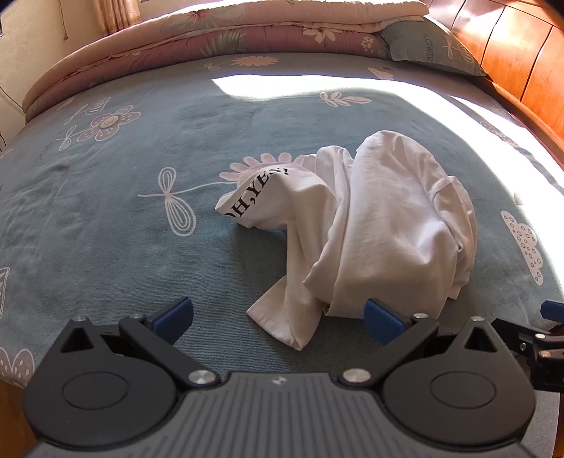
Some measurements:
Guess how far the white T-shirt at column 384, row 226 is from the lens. 195 mm.
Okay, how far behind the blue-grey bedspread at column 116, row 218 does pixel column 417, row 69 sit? Close to 417 mm.
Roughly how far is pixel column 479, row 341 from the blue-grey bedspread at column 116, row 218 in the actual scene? Approximately 376 mm.
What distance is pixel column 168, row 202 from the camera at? Pixel column 168, row 202 sits about 315 mm away.
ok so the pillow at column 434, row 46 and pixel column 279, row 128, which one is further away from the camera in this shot It's the pillow at column 434, row 46.
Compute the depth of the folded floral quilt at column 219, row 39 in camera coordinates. It's 721 mm away.
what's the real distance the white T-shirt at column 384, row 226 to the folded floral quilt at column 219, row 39 Looks like 925 mm.
